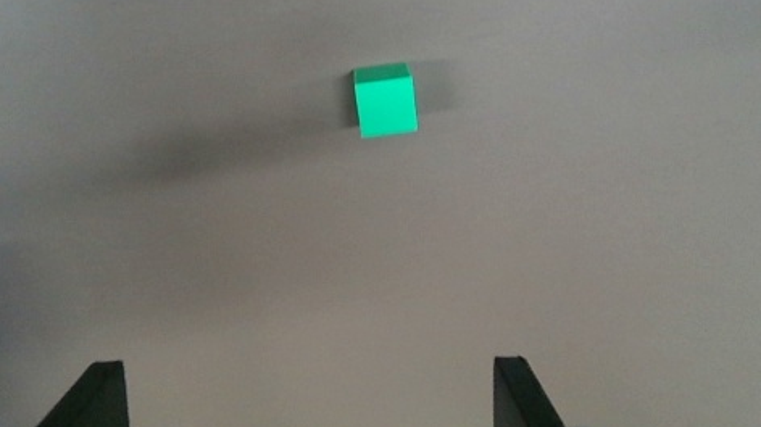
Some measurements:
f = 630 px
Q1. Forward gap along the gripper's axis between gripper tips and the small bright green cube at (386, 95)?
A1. ~22.4cm

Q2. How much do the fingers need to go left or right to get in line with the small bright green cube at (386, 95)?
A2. 3.3cm to the right

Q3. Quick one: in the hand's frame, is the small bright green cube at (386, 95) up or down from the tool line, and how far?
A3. 6.3cm up

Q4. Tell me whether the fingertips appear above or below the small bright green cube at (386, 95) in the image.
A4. below

